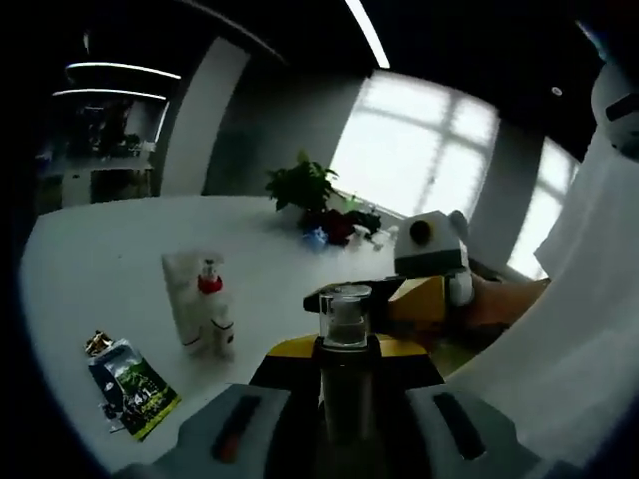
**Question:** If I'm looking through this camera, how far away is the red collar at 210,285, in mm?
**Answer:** Roughly 276 mm

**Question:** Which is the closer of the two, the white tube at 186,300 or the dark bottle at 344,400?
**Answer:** The dark bottle

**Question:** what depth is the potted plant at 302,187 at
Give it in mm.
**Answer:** Roughly 1023 mm

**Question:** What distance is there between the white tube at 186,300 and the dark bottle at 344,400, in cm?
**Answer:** Roughly 24.6 cm

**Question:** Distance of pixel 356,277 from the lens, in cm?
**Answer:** Roughly 76.7 cm

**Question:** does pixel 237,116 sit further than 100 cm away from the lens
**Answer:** Yes

